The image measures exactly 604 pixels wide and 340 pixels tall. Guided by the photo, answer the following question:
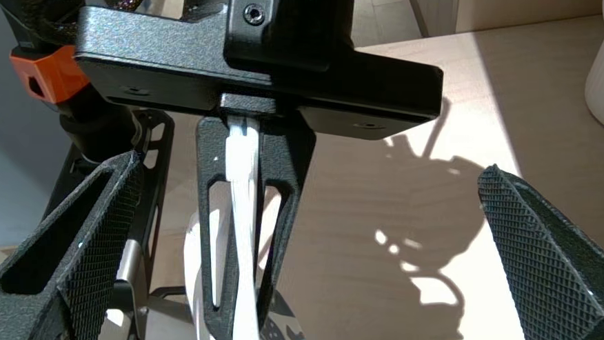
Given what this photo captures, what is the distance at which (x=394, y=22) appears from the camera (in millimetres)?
1767

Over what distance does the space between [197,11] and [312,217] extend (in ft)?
0.71

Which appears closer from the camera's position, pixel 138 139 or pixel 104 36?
pixel 104 36

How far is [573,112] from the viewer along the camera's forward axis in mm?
357

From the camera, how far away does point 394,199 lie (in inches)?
13.17

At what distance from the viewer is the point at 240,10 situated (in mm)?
126

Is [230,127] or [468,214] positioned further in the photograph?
[468,214]

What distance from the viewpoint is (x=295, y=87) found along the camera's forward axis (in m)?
0.14

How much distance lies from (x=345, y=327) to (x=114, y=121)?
42.9cm

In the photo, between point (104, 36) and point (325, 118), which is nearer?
point (104, 36)

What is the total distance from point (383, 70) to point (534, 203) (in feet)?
0.21

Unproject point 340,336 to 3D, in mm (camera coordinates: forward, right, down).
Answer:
(274, 24, 102)

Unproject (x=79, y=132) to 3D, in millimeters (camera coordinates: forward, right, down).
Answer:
(554, -283, -49)

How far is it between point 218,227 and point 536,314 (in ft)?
0.30

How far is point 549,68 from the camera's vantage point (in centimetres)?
38.8

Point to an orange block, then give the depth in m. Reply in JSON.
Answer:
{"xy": [42, 74], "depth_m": 0.462}

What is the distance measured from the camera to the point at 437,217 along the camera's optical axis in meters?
0.32

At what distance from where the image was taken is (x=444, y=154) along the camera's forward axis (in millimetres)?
352
